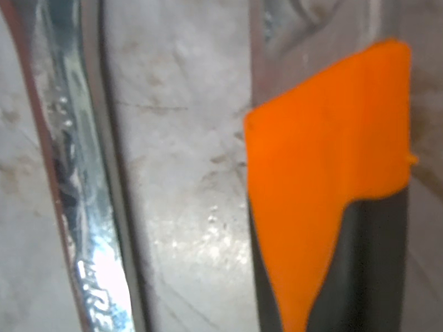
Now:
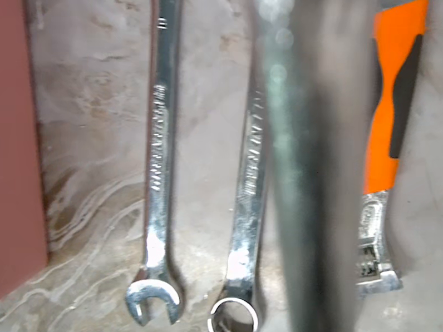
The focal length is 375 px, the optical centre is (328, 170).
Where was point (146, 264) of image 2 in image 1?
out of view
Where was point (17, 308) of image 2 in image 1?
out of view
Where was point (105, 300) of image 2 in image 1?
out of view
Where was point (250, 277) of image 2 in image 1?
out of view
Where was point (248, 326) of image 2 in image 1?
out of view
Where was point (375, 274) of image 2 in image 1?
out of view
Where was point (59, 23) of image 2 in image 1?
out of view
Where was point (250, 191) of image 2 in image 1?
out of view
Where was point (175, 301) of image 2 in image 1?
out of view
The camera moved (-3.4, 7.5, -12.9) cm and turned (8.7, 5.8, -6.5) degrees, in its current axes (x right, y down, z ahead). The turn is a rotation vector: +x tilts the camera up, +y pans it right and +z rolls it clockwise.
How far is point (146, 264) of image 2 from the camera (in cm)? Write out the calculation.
In image 1: out of view, so can't triangulate
Depth by eye ≈ 24.0 cm
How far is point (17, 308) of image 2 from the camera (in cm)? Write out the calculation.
In image 1: out of view, so can't triangulate
Depth by eye ≈ 26.4 cm
